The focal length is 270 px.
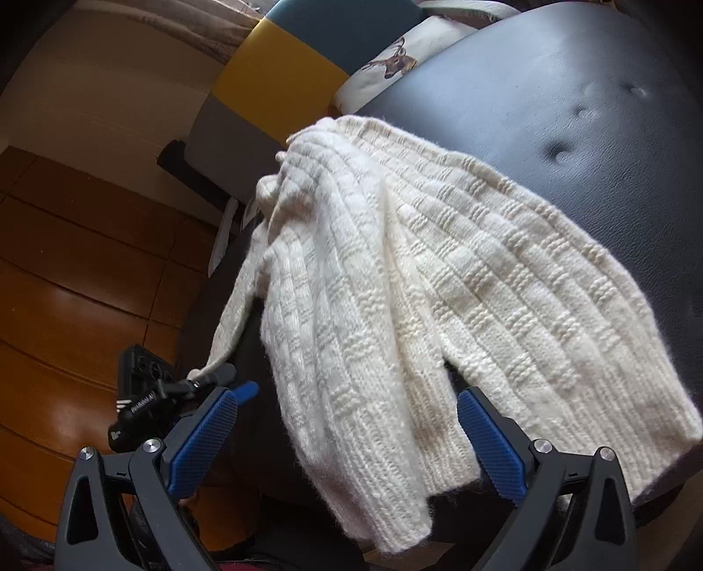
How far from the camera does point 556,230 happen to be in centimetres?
11.4

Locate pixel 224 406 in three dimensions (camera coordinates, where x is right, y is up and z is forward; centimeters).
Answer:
(-5.0, -4.1, 9.9)

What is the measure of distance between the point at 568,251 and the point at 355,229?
133 millimetres

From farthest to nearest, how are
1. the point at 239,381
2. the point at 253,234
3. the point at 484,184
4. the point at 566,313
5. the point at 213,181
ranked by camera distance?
the point at 213,181 > the point at 253,234 > the point at 239,381 > the point at 484,184 > the point at 566,313

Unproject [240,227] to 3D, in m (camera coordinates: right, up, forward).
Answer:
(-0.457, 0.343, 1.069)

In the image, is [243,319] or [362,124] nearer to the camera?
[362,124]

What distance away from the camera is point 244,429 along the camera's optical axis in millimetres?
339

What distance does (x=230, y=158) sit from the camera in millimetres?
958

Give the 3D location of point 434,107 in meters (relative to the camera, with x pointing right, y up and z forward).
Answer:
(0.100, 0.226, 0.232)

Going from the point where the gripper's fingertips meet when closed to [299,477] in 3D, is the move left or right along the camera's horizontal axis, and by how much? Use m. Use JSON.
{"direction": "left", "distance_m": 0.047}

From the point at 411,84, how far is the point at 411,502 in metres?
0.459

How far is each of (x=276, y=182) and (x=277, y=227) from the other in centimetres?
11.0

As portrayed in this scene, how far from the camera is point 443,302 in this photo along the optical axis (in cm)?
15.7

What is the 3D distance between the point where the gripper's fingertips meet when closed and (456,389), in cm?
6.1

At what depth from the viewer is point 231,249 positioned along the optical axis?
0.671 meters

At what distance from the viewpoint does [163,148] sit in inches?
40.99

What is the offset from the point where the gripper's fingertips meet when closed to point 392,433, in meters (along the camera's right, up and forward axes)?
(0.021, -0.025, -0.009)

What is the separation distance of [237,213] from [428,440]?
1.241 m

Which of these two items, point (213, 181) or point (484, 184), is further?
point (213, 181)

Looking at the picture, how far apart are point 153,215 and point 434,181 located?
177.2 cm

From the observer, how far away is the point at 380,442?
0.391 ft

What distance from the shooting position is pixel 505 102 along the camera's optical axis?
16.0 cm

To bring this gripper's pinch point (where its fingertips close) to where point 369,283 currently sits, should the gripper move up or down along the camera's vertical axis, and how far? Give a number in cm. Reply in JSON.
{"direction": "up", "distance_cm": 5.0}

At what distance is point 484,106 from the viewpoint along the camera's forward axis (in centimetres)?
17.8

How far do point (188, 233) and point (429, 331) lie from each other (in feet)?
5.775

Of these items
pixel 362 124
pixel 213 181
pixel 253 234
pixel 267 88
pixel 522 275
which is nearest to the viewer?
pixel 522 275

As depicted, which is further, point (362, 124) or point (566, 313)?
point (362, 124)
